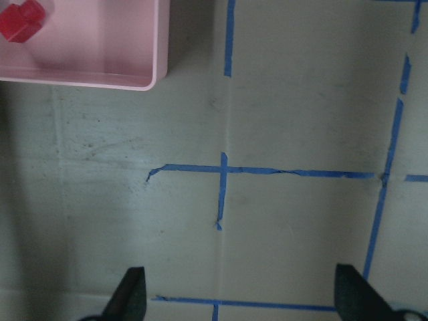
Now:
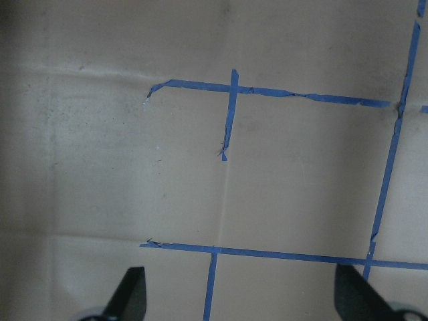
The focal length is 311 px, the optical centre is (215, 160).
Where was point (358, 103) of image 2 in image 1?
[343, 176]
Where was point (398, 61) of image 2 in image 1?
[381, 137]
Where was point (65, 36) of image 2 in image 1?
[70, 133]
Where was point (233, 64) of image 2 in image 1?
[222, 148]
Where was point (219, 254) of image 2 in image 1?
[219, 305]
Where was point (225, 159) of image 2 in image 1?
[219, 229]
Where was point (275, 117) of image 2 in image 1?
[264, 191]
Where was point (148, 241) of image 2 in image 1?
[157, 296]
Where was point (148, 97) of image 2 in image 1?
[148, 180]
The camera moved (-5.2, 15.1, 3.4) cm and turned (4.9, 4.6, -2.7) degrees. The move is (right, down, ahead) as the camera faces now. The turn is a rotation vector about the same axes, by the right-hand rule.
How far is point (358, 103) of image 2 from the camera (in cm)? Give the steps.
Match in image 1: (343, 176)
Lens distortion: small
Without the rotation = (343, 176) rotated by (-4.9, -4.6, 2.7) degrees = (314, 207)
Shift in y = 207 − 103 = 104 px
Pixels from centre = 207 − 160 = 47 px
Depth = (focal length × move down − pixels from centre × move ahead) / shift = (311 × 15.1 − 47 × 3.4) / 104 = (4696.1 − 159.8) / 104 = 4536.3 / 104 = 43.6 cm
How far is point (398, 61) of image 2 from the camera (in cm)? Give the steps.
Match in image 1: (381, 137)
Lens distortion: small
Without the rotation = (381, 137) rotated by (-4.9, -4.6, 2.7) degrees = (350, 171)
Shift in y = 171 − 61 = 110 px
Pixels from centre = 171 − 160 = 11 px
Depth = (focal length × move down − pixels from centre × move ahead) / shift = (311 × 15.1 − 11 × 3.4) / 110 = (4696.1 − 37.4) / 110 = 4658.7 / 110 = 42.4 cm
